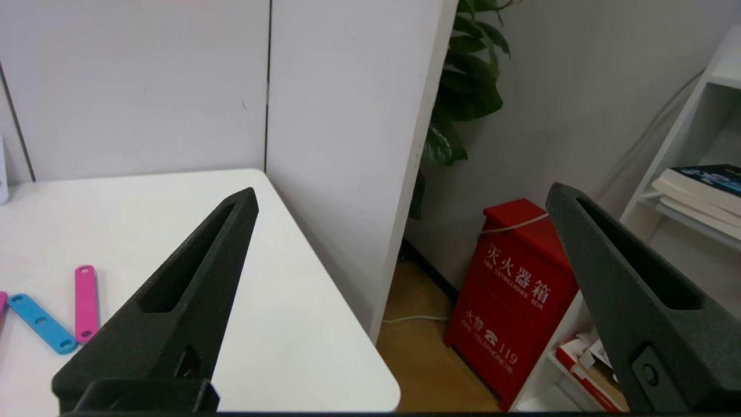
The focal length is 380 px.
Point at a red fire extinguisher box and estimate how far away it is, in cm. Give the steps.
Location: (516, 289)
Endpoints: (465, 279), (554, 331)
Span in the image = √((554 − 465)² + (331 − 279)²) = 103 px
Actual span ≈ 30.8 cm
Depth = focal length × actual span / span in the image = 380 × 30.8 / 103 = 113.6 cm
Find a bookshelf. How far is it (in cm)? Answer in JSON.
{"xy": [673, 147], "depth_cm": 73.8}
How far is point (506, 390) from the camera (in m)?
1.180
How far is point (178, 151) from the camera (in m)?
0.733
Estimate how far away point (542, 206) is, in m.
1.184
